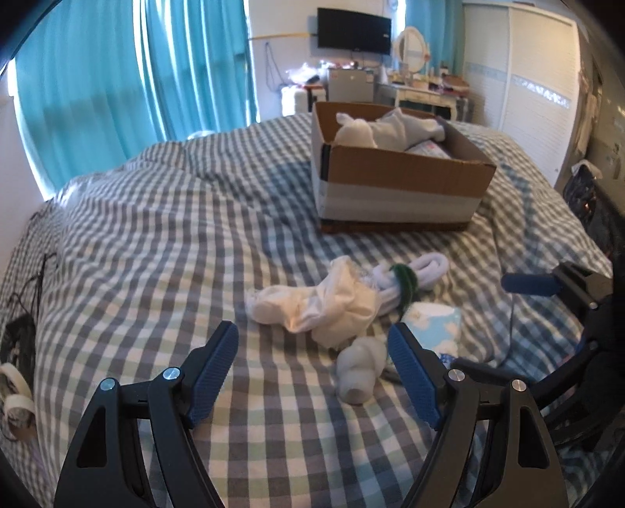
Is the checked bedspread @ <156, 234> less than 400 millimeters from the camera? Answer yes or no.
Yes.
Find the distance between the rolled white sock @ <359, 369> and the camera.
Depth: 14.0 centimeters.
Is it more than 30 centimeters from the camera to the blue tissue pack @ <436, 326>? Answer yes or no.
No.
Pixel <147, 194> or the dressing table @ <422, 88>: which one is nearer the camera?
Pixel <147, 194> is in front.
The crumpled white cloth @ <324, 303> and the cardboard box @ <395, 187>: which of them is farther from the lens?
The cardboard box is the more distant one.
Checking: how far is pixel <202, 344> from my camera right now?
Looks like 13.1 centimeters.
